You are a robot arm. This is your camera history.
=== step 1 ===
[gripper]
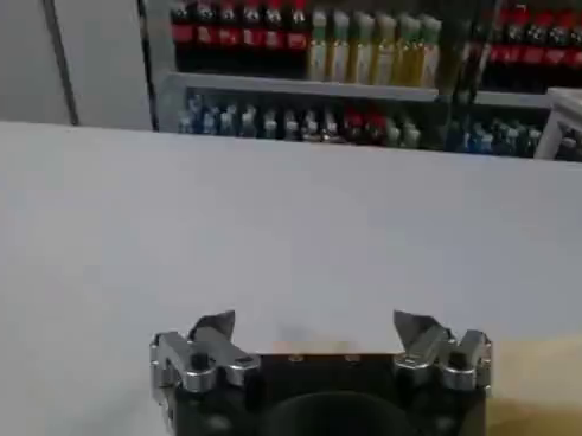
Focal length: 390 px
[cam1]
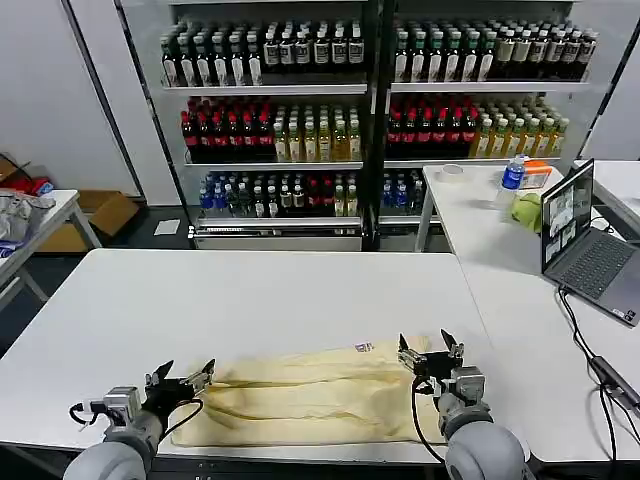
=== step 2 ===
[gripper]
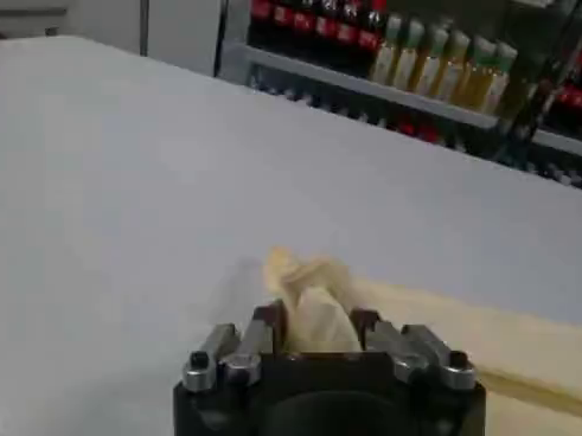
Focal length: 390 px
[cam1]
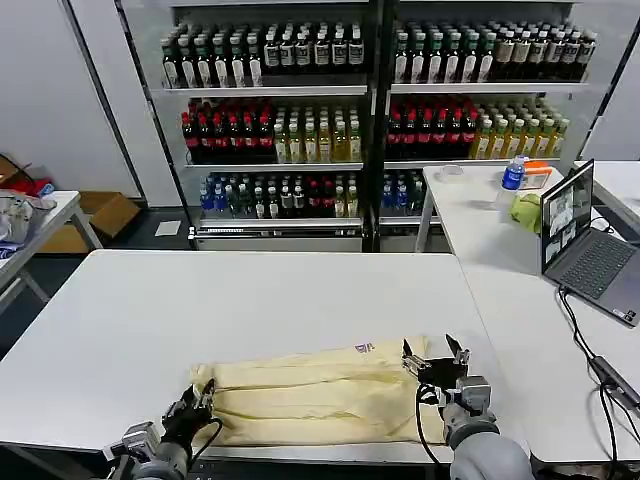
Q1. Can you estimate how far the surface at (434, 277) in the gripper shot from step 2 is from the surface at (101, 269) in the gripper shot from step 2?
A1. approx. 8.4 inches

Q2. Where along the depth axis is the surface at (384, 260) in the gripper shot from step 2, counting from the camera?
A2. approx. 10.8 inches

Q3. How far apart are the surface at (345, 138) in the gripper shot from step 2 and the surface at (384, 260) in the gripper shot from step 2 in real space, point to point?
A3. approx. 8.5 inches

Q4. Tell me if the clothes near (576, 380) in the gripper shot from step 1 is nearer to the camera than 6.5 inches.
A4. no

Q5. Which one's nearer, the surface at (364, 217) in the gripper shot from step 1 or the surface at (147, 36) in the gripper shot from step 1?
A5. the surface at (364, 217) in the gripper shot from step 1

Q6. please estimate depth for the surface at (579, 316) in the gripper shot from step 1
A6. approx. 12.3 inches

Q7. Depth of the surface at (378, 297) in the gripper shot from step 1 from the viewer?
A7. approx. 12.5 inches

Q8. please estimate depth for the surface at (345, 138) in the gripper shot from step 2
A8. approx. 17.9 inches

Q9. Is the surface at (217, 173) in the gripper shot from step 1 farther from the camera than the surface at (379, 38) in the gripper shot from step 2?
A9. no

